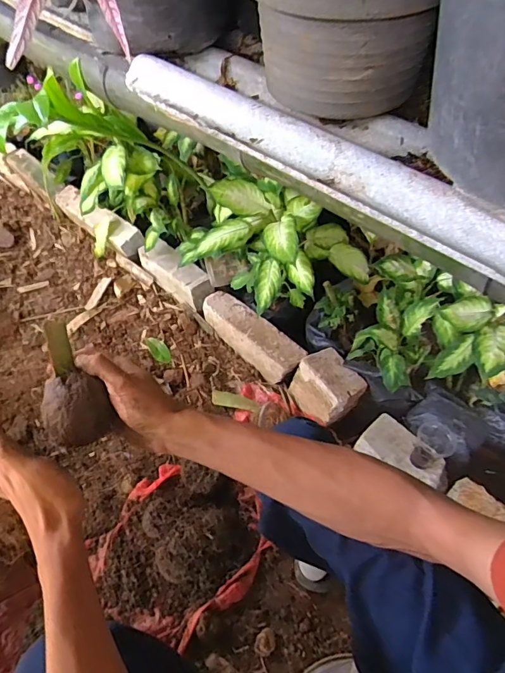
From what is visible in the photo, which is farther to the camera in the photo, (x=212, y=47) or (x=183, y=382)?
(x=183, y=382)

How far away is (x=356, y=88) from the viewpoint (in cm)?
42.2

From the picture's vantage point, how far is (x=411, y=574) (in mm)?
417

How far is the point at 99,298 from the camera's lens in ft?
4.21

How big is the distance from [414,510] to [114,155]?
1.01m

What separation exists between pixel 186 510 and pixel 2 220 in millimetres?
1170

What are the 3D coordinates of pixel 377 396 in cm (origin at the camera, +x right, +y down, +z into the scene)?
(27.7, 13.3, 98.1)

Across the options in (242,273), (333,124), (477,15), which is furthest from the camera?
(242,273)

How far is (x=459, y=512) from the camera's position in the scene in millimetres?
373

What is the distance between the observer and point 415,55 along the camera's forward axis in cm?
41.0

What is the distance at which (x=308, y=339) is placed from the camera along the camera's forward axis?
3.597 ft

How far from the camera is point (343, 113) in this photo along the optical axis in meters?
0.44

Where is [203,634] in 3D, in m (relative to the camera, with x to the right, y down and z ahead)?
(-0.087, 0.531, 0.788)

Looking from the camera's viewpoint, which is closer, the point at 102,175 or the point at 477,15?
the point at 477,15

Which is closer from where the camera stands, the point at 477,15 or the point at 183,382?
the point at 477,15

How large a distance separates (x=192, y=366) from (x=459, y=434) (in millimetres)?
640

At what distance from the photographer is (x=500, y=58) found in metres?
0.26

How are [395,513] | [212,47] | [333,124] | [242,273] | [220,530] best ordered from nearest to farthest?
[395,513] → [333,124] → [212,47] → [220,530] → [242,273]

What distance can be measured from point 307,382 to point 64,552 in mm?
688

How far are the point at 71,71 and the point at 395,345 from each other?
0.78 metres

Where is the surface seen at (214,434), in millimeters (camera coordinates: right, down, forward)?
(-37, 95, 428)

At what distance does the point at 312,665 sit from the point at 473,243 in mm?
777

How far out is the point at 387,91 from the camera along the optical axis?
434 mm
